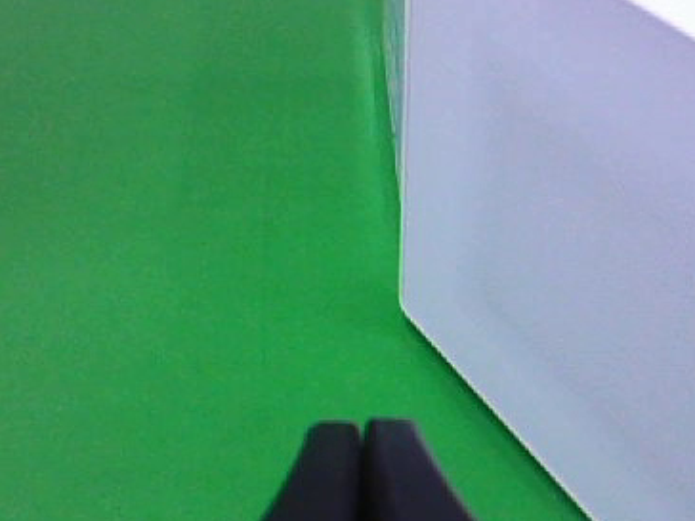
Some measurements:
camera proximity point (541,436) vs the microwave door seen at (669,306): the microwave door seen at (669,306)
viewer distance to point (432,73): 41.5 centimetres
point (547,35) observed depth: 33.8 centimetres
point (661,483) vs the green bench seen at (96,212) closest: point (661,483)
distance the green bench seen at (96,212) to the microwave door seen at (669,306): 39.3 centimetres
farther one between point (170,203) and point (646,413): point (170,203)
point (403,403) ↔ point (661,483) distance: 15.3 centimetres
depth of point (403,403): 50.3 centimetres
